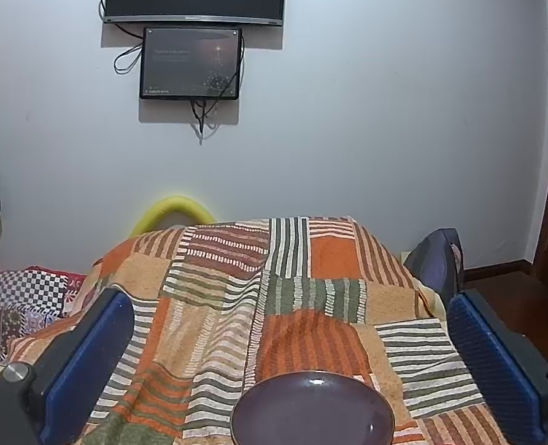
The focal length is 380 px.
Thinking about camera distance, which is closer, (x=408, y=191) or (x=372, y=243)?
(x=372, y=243)

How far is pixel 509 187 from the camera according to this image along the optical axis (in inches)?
74.21

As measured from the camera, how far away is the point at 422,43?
5.024ft

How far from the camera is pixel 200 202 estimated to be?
1.576 m

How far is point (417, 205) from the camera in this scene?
1784 millimetres

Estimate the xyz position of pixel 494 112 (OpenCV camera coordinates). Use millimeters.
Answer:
(1184, -567, 1717)

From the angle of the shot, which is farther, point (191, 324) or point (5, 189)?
point (5, 189)

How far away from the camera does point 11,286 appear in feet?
2.818

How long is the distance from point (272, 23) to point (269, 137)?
0.473m

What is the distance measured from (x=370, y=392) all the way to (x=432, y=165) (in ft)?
5.008

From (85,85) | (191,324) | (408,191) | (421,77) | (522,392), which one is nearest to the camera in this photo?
(522,392)

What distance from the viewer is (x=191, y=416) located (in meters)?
0.423

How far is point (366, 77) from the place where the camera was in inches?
60.55

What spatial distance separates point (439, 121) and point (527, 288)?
3.879ft

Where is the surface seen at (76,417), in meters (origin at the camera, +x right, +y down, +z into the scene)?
(-0.051, 0.051, 0.078)

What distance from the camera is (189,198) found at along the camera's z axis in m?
1.562

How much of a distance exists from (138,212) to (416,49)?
57.26 inches
